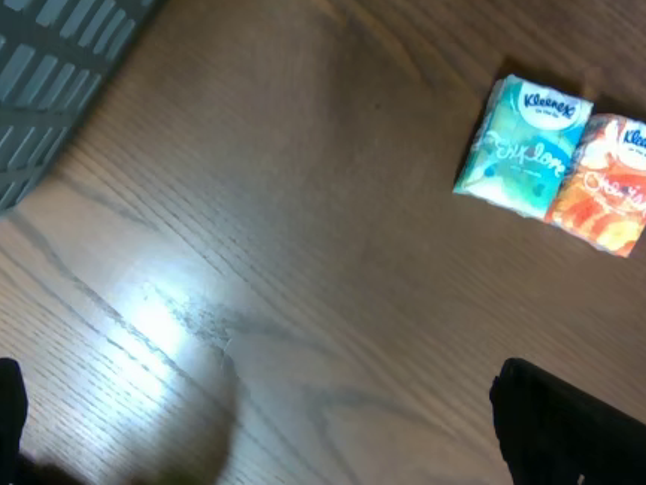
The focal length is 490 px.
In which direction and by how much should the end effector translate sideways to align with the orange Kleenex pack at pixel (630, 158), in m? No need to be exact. 0.22 metres to the right
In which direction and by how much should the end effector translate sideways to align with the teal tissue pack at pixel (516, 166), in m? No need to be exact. 0.15 metres to the right
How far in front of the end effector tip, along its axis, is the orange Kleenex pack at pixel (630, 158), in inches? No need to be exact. 8 inches
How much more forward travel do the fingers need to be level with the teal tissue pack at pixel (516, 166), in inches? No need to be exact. 8 inches
